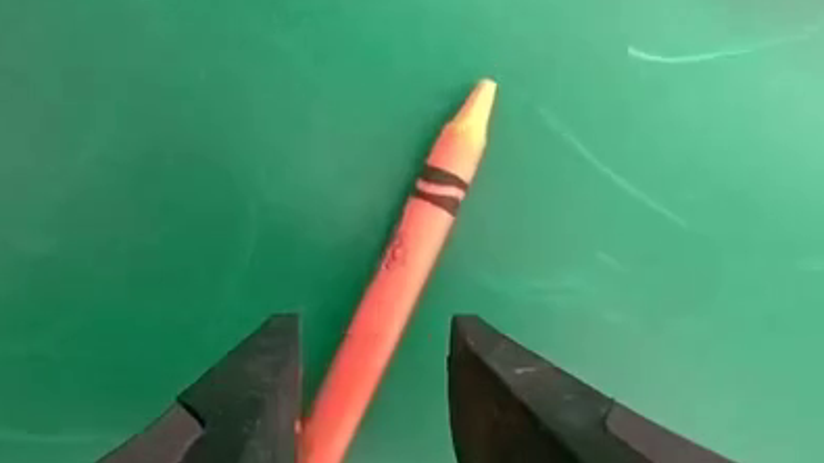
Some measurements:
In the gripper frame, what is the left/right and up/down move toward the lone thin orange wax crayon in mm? Right 1 mm and up 4 mm.
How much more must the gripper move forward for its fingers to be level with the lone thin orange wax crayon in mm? 13 mm.
